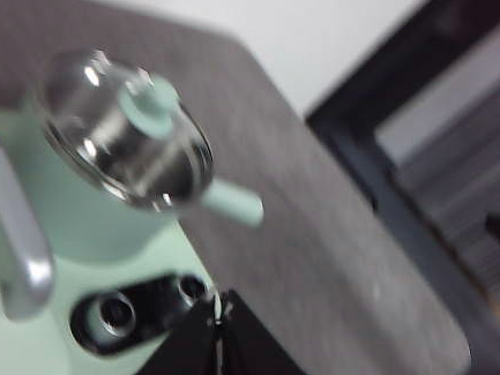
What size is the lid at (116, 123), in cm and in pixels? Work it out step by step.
Actual span ≈ 14.9 cm
Edge pixels: (45, 81), (210, 179)
Span in the image = √((210 - 45)² + (179 - 81)²) = 192 px
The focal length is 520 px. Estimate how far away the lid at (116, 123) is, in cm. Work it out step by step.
Distance from the camera = focal length · actual span / span in the image = 520 · 14.9 / 192 = 40.4 cm
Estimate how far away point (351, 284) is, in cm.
76.3
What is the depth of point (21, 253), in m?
0.305
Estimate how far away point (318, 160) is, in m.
0.962
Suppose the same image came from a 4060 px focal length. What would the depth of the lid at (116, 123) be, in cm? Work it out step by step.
Distance from the camera = focal length · actual span / span in the image = 4060 · 14.9 / 192 = 315.1 cm
